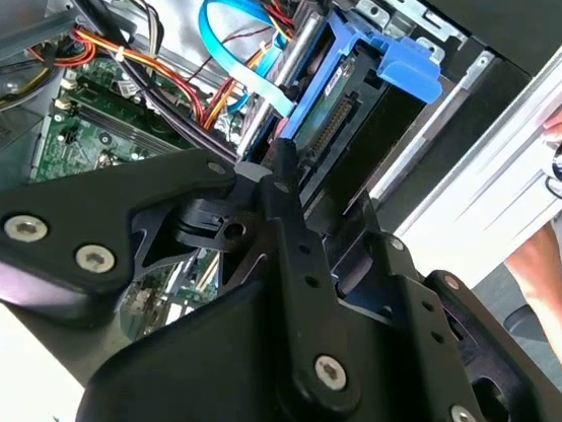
How much further from the camera does point <242, 107> appear to be than the disk @ <342, 94>? Measure in metres. Answer: about 0.174 meters
Could you estimate how far point <422, 27> is from the camera? Measure in metres. Answer: about 0.192 meters
From the camera, how far is point <452, 48>? Measure in metres. Answer: about 0.192 meters
How far away from the viewer does point <96, 134> sit? Measure in metres. Answer: about 0.374 meters
Work out whether point <454, 249> or point <298, 129> is the more distant one. Answer: point <454, 249>
At what distance from the camera does point <196, 96> appear? Measure in metres. Answer: about 0.291 meters
Work out how far point <422, 27> is from the disk @ <342, 94>. Measure in metres. Answer: about 0.093 meters
